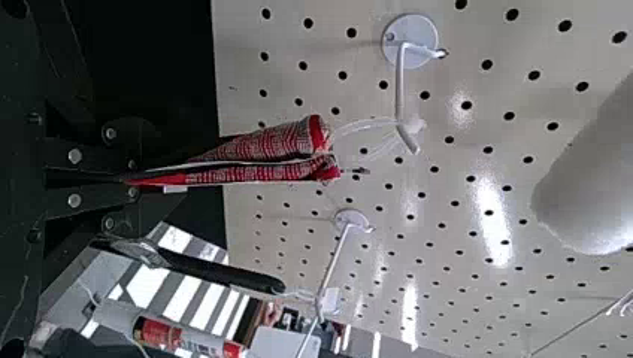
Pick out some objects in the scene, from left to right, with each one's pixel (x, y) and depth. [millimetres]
- white caulk tube: [147, 328], 373 mm
- white metal hook: [347, 220], 312 mm
- white metal hook: [409, 41], 198 mm
- white pegboard: [457, 261], 317 mm
- white rounded object: [585, 197], 130 mm

